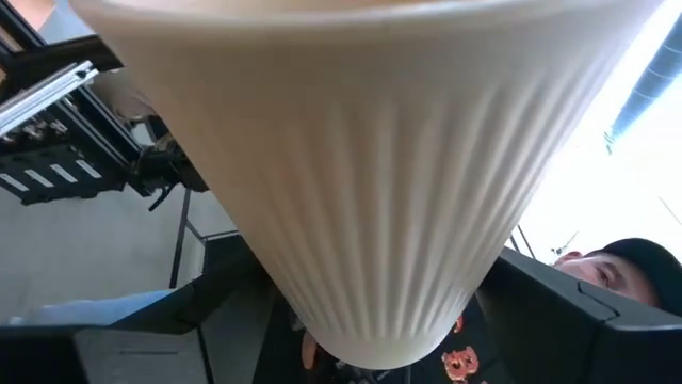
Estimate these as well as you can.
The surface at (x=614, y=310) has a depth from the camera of 61 millimetres.
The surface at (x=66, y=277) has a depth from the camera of 1436 millimetres.
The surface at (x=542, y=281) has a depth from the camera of 74 millimetres.
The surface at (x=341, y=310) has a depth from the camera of 84 millimetres.
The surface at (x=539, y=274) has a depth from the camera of 77 millimetres.
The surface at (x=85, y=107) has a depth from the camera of 529 millimetres.
